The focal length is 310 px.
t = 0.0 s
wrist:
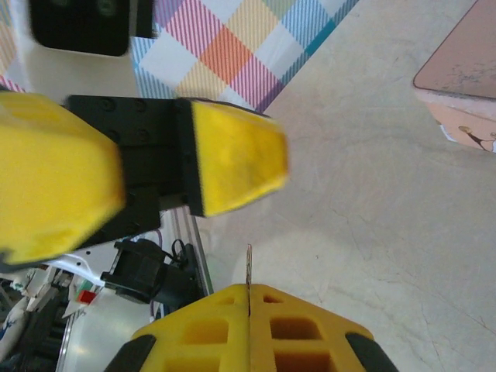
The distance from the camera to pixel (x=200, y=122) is 14.8 centimeters.
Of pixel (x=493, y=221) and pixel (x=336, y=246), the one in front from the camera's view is pixel (x=493, y=221).
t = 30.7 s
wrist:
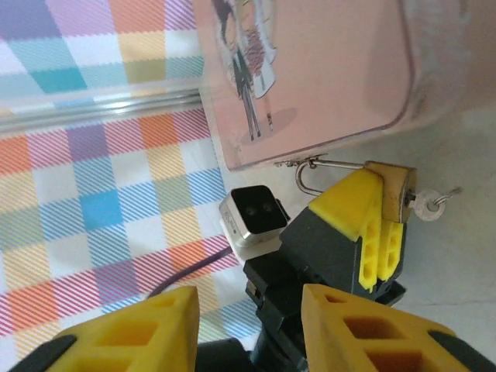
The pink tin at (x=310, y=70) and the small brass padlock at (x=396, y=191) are 7.6 centimeters apart.
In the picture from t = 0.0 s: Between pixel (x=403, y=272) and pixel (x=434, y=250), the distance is 3.4 centimeters.
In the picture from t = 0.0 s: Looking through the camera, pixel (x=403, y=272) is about 29.1 centimeters away.
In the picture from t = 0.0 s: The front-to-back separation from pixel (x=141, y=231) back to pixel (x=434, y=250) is 12.8 centimeters.
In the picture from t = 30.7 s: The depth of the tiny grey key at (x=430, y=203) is 16.6 centimeters.
